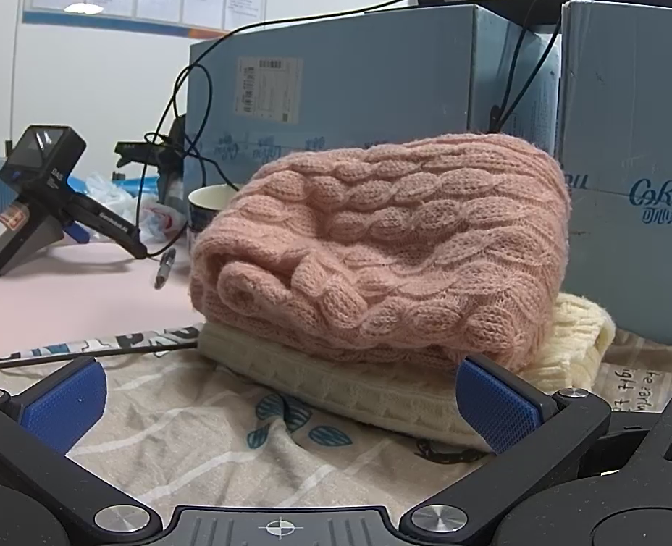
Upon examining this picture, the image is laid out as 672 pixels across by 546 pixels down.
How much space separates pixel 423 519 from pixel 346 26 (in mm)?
511

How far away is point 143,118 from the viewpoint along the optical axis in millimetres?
2047

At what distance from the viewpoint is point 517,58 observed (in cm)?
41.6

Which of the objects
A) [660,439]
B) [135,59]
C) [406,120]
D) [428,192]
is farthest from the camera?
[135,59]

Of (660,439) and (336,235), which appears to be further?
(336,235)

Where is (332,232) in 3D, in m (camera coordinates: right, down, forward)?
(-0.002, -0.024, 0.316)

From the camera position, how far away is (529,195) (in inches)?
10.45

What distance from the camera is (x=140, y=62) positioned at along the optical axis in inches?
77.41

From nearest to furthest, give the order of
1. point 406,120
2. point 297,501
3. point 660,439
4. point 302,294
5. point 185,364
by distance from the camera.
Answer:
1. point 660,439
2. point 297,501
3. point 302,294
4. point 185,364
5. point 406,120

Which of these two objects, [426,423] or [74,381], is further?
[426,423]

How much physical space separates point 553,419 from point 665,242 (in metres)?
0.315

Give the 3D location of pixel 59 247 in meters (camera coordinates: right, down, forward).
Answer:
(-0.336, -0.027, 0.596)

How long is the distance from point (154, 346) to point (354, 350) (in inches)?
5.31

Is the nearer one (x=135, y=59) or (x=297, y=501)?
(x=297, y=501)

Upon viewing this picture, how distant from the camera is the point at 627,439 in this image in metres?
0.085

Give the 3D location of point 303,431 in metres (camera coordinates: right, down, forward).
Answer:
(-0.016, 0.082, 0.272)

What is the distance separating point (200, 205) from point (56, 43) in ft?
5.408

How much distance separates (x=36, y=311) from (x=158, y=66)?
6.289ft

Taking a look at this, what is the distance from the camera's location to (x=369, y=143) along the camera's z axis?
0.496 meters

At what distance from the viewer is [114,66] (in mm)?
1883

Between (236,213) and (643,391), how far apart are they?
0.942 feet

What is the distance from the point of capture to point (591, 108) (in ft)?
1.132

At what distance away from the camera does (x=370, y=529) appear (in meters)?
0.062
